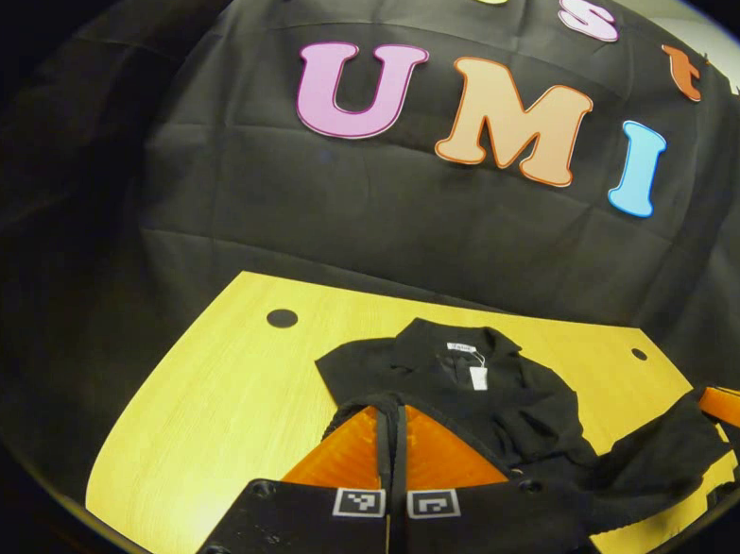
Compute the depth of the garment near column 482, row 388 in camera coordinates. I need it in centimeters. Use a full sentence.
The distance from the camera to the garment near column 482, row 388 is 35.0 centimeters.
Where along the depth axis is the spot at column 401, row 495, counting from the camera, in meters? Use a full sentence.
From the lens, the spot at column 401, row 495 is about 0.067 meters away.
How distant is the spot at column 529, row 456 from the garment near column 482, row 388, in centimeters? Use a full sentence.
distance from the garment near column 482, row 388 to the spot at column 529, row 456 is roughly 13.2 centimeters
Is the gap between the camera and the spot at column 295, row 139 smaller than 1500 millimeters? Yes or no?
yes
